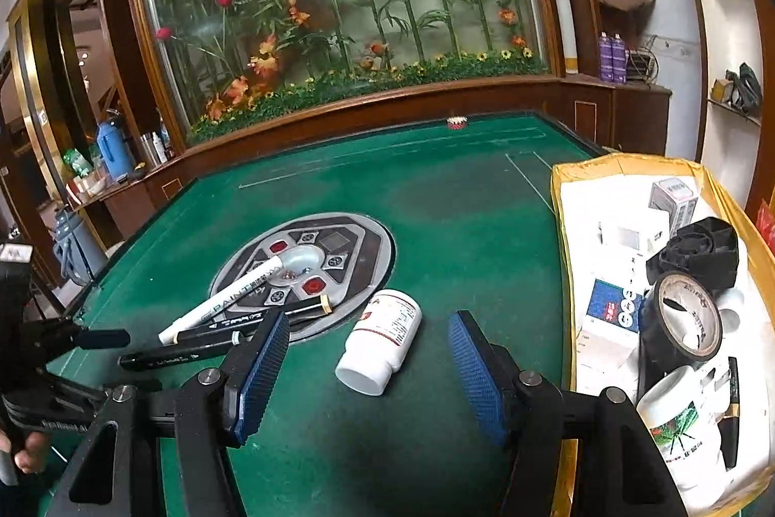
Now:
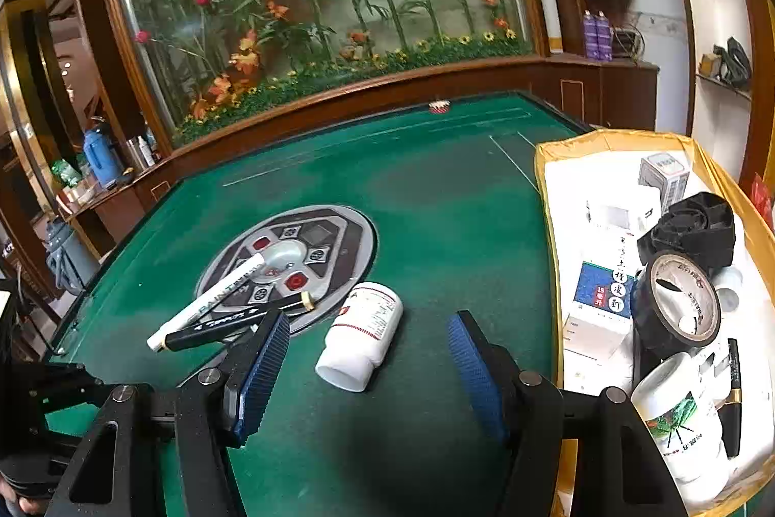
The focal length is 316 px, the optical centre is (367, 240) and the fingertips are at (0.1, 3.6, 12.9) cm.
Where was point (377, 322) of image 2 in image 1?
[398, 328]
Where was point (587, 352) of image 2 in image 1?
[597, 365]
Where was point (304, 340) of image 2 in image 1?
[322, 343]
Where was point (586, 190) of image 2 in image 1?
[599, 211]
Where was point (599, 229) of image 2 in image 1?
[611, 249]
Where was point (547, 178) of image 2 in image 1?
[562, 198]
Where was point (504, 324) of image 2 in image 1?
[518, 337]
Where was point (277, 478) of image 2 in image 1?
[290, 480]
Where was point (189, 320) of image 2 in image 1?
[202, 318]
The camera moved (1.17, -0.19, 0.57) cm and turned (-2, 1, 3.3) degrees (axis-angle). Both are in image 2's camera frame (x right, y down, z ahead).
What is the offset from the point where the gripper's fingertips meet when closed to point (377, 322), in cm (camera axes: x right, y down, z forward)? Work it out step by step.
Same point in image 1: (398, 328)
Lens distortion: small
Corrected for the turn = (398, 328) rotated by (2, -1, -3.3) degrees = (397, 314)
Parallax in x = 397 − 377 = 20 px
Pixels from centre = 397 − 367 = 30 px
Depth = (focal length × move right − pixels from centre × move ahead) / parallax = (316 × 1.17 − 30 × 0.57) / 20 = (369.72 − 17.1) / 20 = 352.62 / 20 = 17.6 cm
Right of the camera = (x − centre x) × depth / focal length = (377 − 367) × 17.6 / 316 = 0.6 cm
Down from the camera = (y − centre y) × depth / focal length = (322 − 240) × 17.6 / 316 = 4.6 cm
From the fingertips = (right, down, depth) − fingertips = (0.6, 4.6, 17.6) − (0.1, 3.6, 12.9) = (0.5, 1.0, 4.7) cm
Between the fingers? no
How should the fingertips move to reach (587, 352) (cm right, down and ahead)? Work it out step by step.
Same point in image 1: (597, 365)
Lens distortion: too large to triangulate
Depth by eye ≈ 12.0 cm
Right of the camera ≈ 10.8 cm
Down from the camera ≈ 5.5 cm
From the fingertips = (right, down, depth) − fingertips = (10.8, 5.5, 12.0) − (0.1, 3.6, 12.9) = (10.7, 1.9, -0.9) cm
Between the fingers? no
